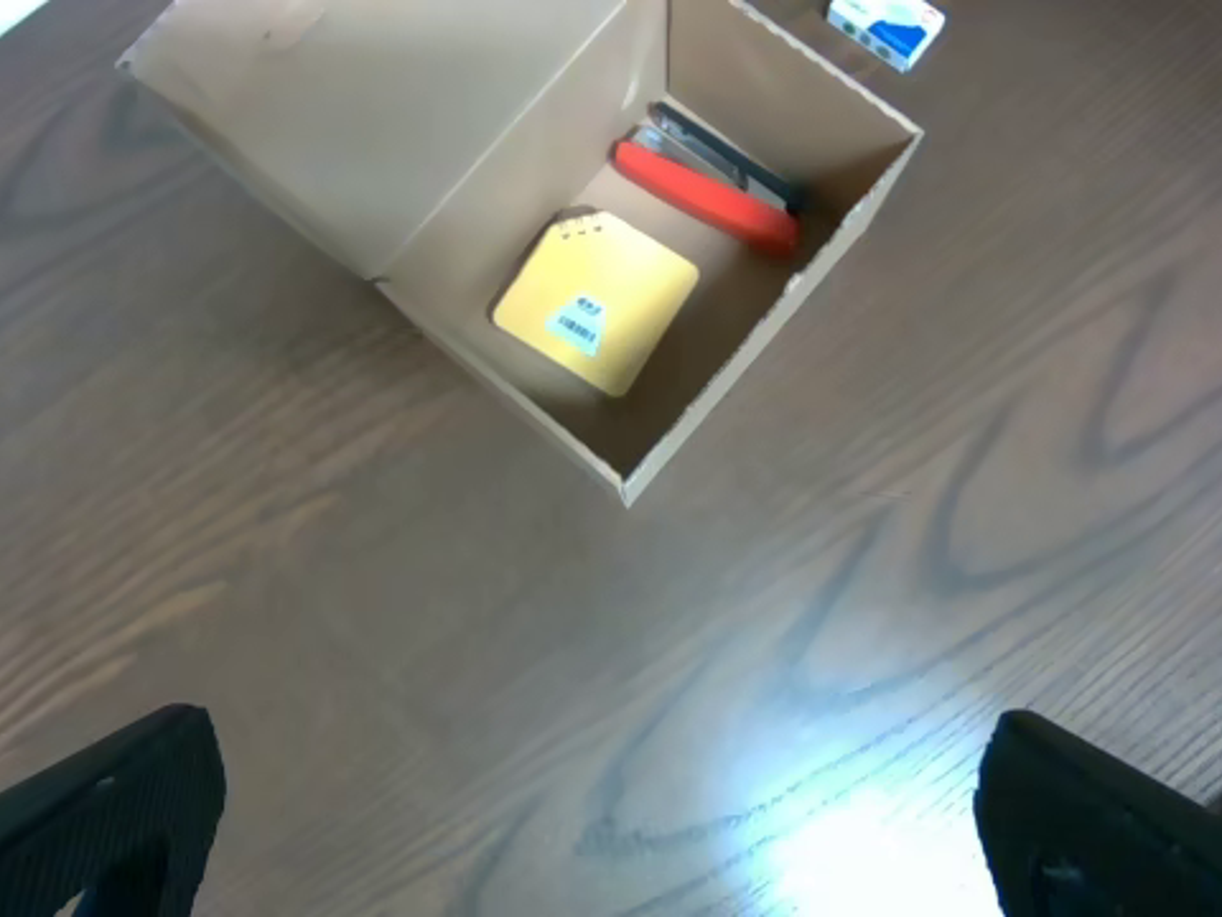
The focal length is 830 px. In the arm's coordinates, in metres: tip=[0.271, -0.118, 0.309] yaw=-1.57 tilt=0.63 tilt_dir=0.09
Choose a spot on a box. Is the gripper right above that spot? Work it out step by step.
Box: at (413, 118)
Where the gripper would land: (631, 639)
Offset right in the picture ≈ -0.093 m
Offset up in the picture ≈ 0.223 m
Picture right, in the arm's axes = (cos(yaw), sin(yaw)) = (cos(-1.57), sin(-1.57)) = (0.001, -1.000)
Picture up, in the arm's axes = (-sin(yaw), cos(yaw)) = (1.000, 0.001)
Move = offset right * picture right + offset up * picture up = -0.093 * (0.001, -1.000) + 0.223 * (1.000, 0.001) = (0.223, 0.093) m
New position = tip + move = (0.271, -0.118) + (0.223, 0.093) = (0.494, -0.025) m
Length of the move = sqrt(0.223^2 + 0.093^2) = 0.242 m
Lined up (within 0.02 m)? 0.242 >= 0.02, so no
